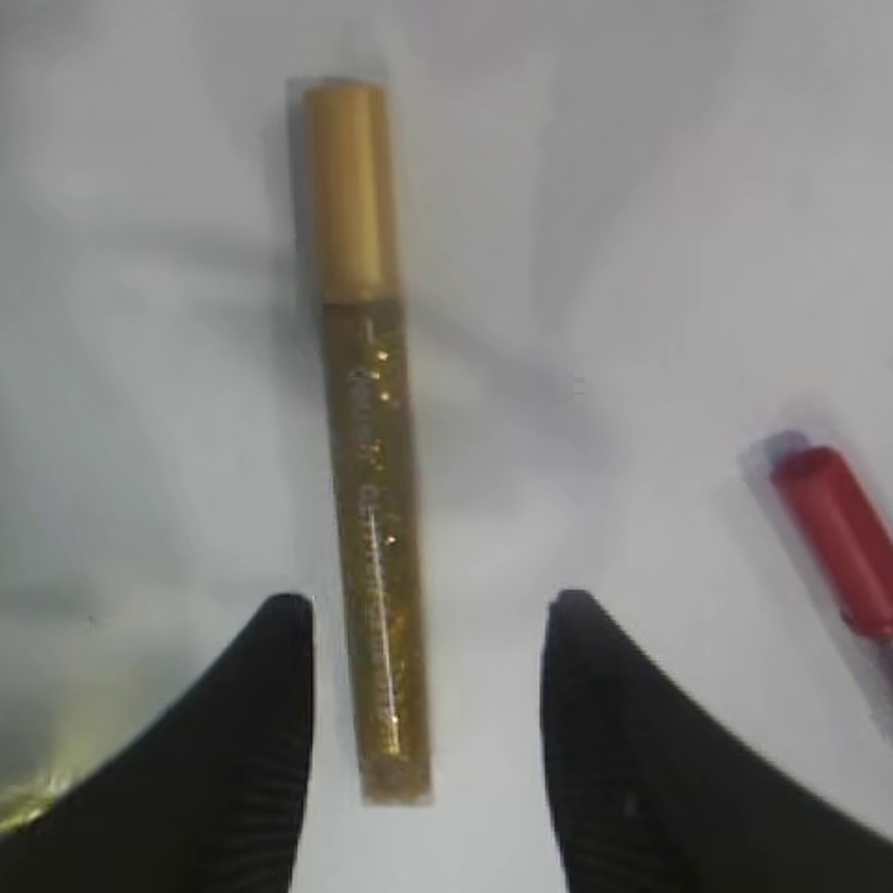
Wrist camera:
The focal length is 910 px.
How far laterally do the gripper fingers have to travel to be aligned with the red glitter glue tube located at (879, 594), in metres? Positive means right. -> +0.077
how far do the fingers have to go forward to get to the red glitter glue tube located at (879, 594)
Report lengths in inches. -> 1.4
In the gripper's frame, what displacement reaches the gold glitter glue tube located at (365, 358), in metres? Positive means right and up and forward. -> -0.010, +0.028, +0.041
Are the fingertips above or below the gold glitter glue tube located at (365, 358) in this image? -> below
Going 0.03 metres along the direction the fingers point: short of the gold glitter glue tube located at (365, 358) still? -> yes
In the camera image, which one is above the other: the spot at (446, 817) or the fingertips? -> the fingertips
